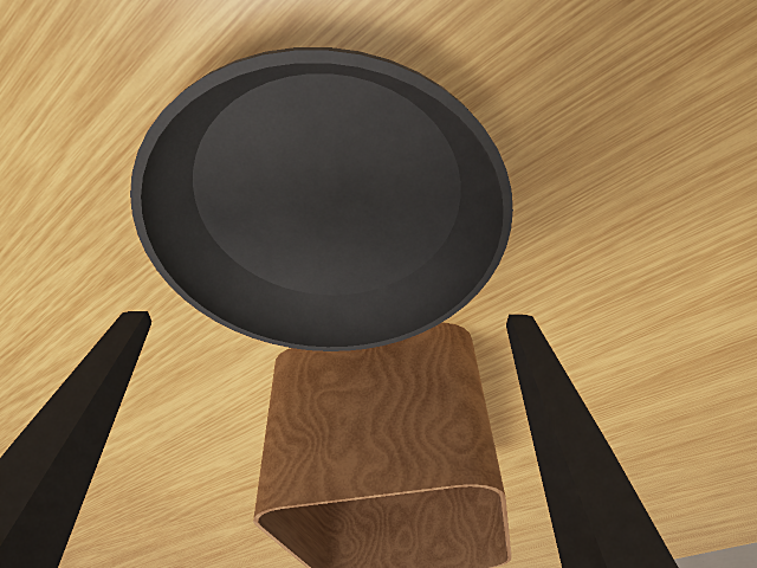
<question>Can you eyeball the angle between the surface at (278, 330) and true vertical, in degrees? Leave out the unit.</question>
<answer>17</answer>
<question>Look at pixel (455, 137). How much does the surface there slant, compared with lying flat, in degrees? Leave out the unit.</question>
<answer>51</answer>
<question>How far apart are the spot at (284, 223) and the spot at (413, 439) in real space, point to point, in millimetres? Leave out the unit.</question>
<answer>94</answer>
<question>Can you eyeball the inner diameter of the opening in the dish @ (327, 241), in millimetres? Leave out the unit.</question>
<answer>110</answer>
